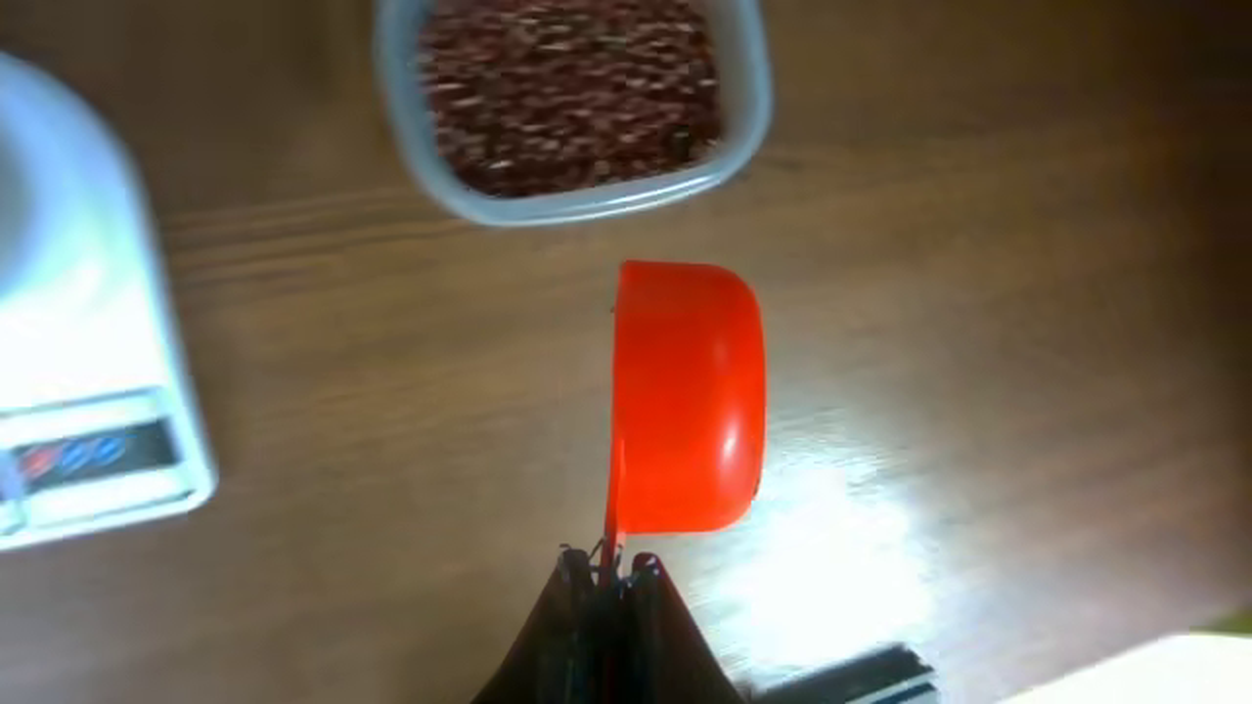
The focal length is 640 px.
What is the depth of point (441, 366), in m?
0.336
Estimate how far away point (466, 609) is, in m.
0.350
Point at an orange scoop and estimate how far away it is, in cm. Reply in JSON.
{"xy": [689, 341], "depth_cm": 10.8}
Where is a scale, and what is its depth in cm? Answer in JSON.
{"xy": [106, 462], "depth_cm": 29.0}
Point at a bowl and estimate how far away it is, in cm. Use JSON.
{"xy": [736, 30], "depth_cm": 28.4}
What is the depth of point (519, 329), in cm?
34.3
